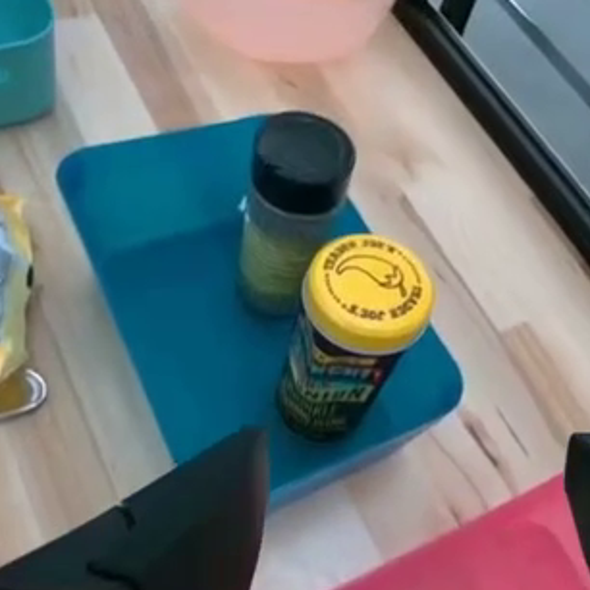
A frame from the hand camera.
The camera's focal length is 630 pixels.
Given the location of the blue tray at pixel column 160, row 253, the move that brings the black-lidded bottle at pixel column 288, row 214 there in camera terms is 8.0 centimetres left, 0.5 centimetres down and 7.4 centimetres forward.
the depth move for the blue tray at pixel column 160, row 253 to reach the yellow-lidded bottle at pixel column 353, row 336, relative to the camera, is closer
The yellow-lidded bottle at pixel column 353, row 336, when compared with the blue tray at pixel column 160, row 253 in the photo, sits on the right.
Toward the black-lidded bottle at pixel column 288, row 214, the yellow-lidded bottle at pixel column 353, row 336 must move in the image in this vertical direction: up.
